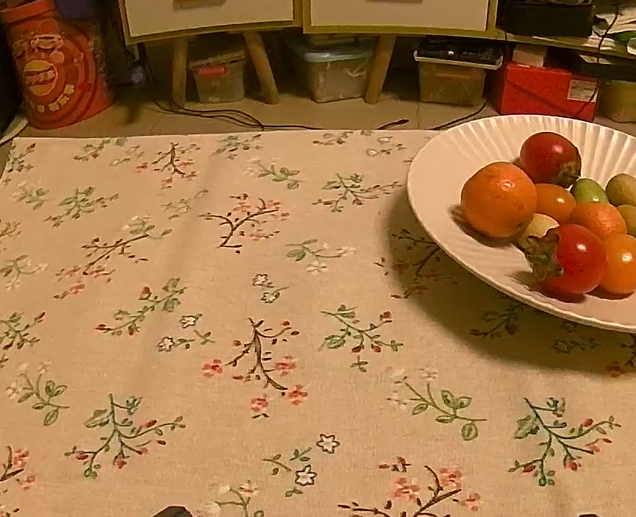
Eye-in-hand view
What is the distance between the camera and pixel <158, 394>?
26.9 cm.
What's the range from the camera to pixel <338, 91>?
Looks like 128.9 cm.
How far is it from pixel <201, 313> over to pixel <506, 152>?
Around 22.1 cm.
What is the Euclidean distance between pixel <158, 394> and pixel <338, 91>?
They're about 111.9 cm apart.
